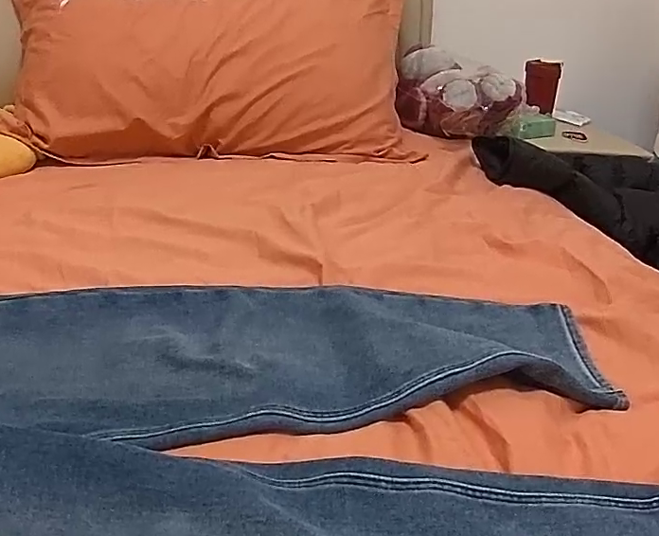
How far are the surface at (278, 58) and the surface at (522, 370) from each other? Roughly is fine. Tell me briefly.

I'd say 73 cm.

Find the distance between the surface at (87, 88) and the surface at (375, 260). Roughly is fine. Tell me briefly.

Best guess: 57 cm.

Now determine: the surface at (603, 20) or the surface at (435, 457), which is farther from the camera? Tell me briefly.

The surface at (603, 20) is farther.

depth of the surface at (169, 397)
Roughly is fine. Tell me briefly.

It's 55 cm away.

